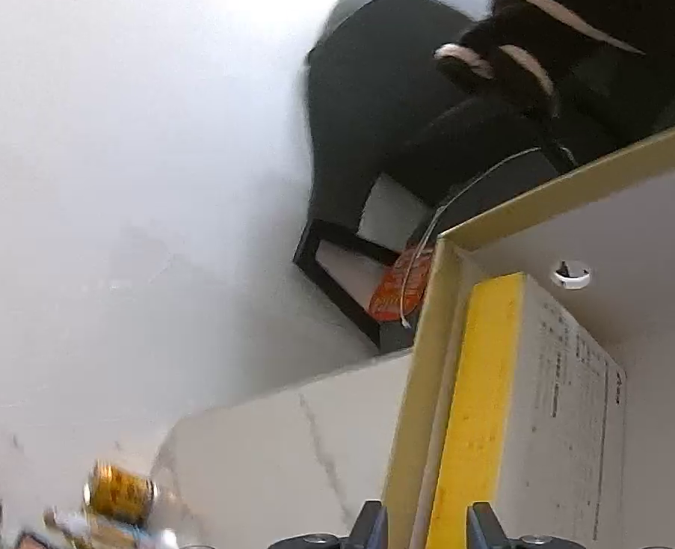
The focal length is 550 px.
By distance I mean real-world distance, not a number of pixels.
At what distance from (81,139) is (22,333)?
1.114ft

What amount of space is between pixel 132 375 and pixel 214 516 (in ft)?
1.121

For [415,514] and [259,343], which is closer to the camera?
[415,514]

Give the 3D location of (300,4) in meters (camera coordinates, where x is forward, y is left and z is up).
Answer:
(1.276, 0.113, 0.677)

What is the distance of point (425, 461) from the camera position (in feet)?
0.631

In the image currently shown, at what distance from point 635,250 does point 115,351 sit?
2.529 feet

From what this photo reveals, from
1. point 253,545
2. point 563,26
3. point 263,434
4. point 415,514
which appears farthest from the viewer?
point 563,26

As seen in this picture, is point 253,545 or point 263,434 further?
point 263,434

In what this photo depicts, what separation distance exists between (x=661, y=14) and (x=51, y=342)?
91.2 centimetres

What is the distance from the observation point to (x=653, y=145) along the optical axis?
0.519ft

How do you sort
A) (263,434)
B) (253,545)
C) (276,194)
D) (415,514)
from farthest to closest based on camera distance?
(276,194), (263,434), (253,545), (415,514)

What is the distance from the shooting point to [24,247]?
0.761 m

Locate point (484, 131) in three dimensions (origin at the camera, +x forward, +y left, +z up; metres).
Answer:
(0.994, -0.261, 0.274)

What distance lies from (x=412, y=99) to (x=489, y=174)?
211mm

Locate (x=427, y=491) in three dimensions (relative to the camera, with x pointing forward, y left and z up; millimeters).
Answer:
(187, -31, -77)

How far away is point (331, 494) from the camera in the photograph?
1.301ft

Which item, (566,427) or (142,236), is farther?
(142,236)

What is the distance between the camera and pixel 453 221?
105.4 cm

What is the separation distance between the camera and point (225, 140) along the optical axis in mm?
1036

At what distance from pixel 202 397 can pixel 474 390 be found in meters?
0.734

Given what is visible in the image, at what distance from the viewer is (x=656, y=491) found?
19.7 centimetres

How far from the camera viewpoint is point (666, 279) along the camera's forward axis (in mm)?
197

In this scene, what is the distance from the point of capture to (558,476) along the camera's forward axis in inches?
7.44
